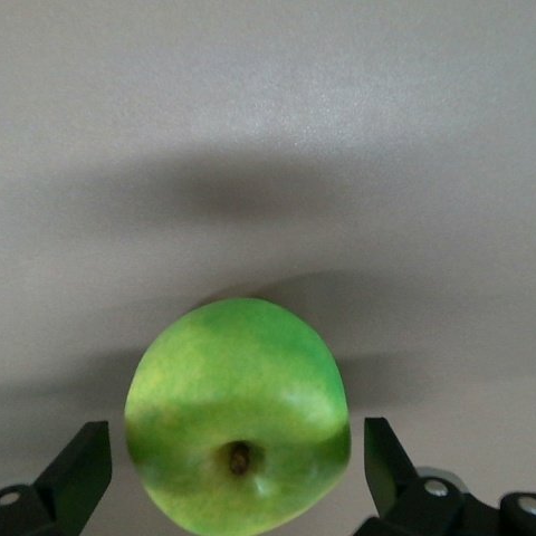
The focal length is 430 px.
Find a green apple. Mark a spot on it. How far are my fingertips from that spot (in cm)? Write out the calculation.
Where the fingertips would meet: at (237, 427), depth: about 16.4 cm
Green apple: at (237, 423), depth: about 12.8 cm
Ahead = object depth - fingertip depth = 12.8 - 16.4 = -3.6 cm
Right of the fingertips: about 0.2 cm
Down from the fingertips: about -1.4 cm
Total distance = sqrt(ahead^2 + right^2 + down^2) = sqrt((-3.6)^2 + 0.2^2 + (-1.4)^2) = 3.9 cm
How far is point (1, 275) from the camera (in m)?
0.189
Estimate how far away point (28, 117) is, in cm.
17.3
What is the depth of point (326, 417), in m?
0.134
